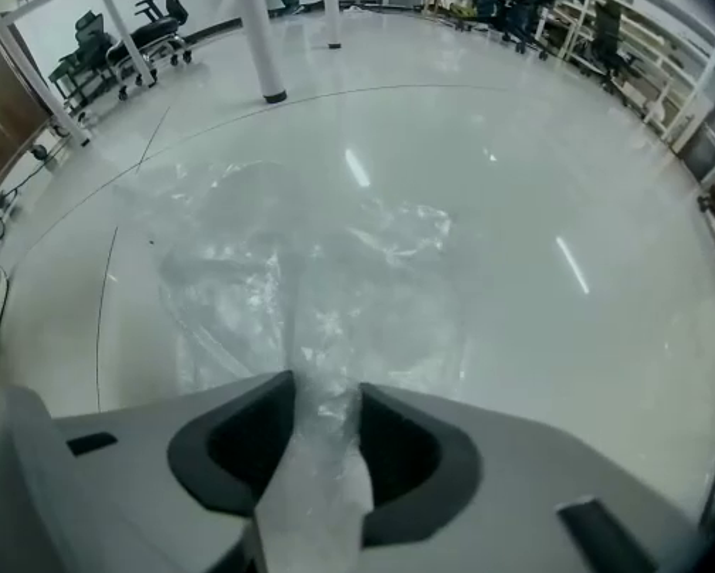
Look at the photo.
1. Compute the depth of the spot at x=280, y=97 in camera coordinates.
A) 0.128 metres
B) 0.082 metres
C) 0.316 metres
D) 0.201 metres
D) 0.201 metres
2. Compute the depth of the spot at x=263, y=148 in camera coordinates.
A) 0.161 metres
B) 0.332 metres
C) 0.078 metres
A) 0.161 metres
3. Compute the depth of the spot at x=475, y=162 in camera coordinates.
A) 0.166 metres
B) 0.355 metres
A) 0.166 metres
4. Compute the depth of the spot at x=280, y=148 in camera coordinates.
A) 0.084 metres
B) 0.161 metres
B) 0.161 metres
